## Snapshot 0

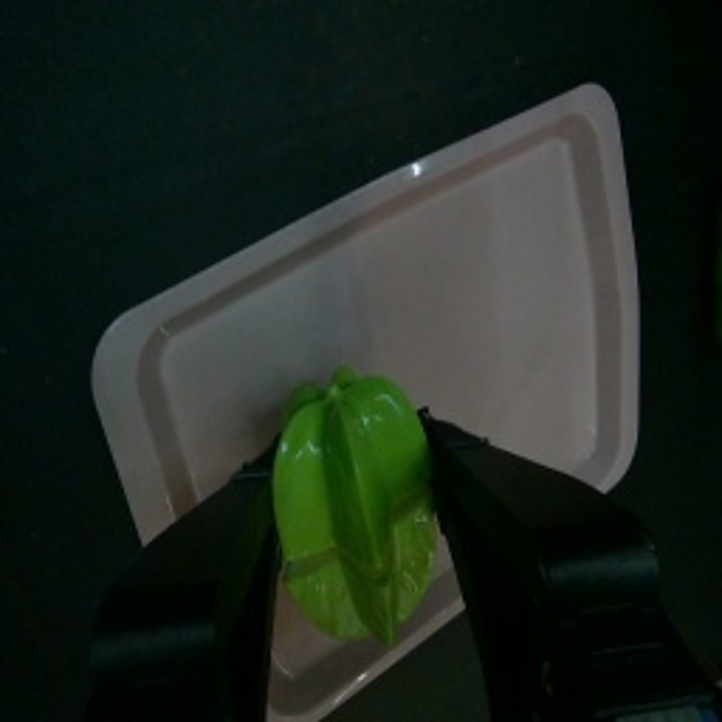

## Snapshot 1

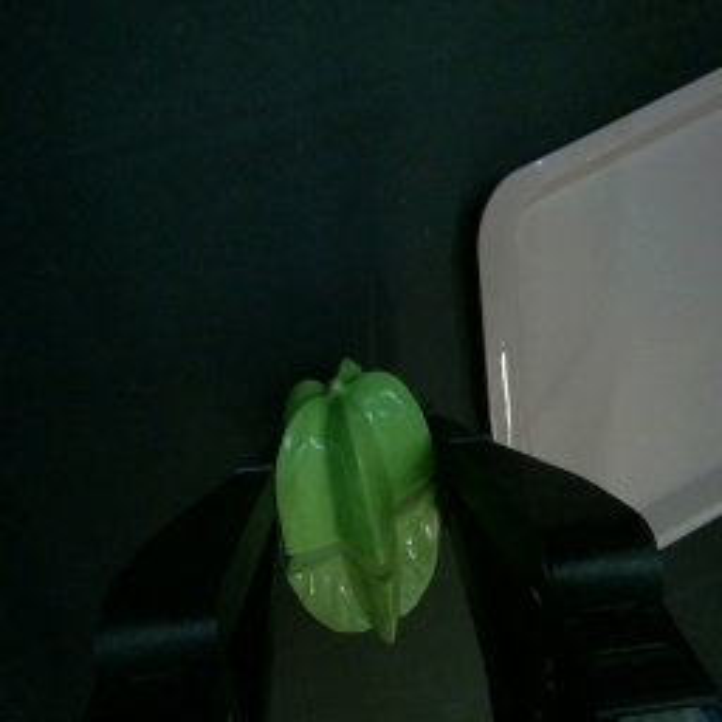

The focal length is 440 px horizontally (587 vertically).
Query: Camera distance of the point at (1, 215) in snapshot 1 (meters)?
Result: 0.135 m.
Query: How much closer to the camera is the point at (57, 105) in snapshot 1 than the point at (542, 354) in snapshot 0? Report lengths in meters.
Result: 0.072 m.
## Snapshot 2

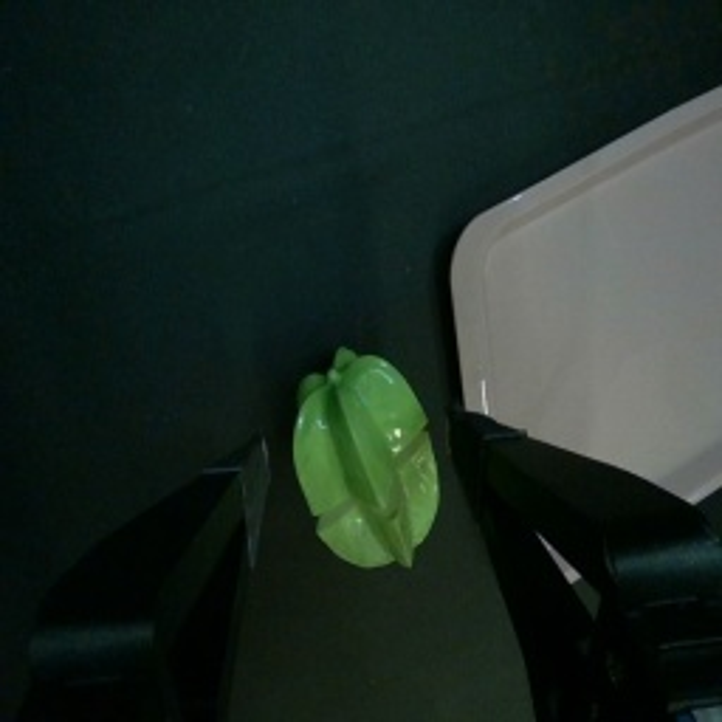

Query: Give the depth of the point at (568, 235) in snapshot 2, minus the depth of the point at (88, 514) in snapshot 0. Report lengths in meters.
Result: 0.040 m.
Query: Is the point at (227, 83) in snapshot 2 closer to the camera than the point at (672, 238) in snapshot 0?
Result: Yes.
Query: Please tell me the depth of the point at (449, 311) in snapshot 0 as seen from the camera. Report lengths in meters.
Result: 0.182 m.
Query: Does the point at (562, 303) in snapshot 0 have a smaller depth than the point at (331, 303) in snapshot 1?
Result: No.
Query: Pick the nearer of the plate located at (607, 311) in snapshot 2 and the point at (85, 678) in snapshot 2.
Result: The point at (85, 678) in snapshot 2.
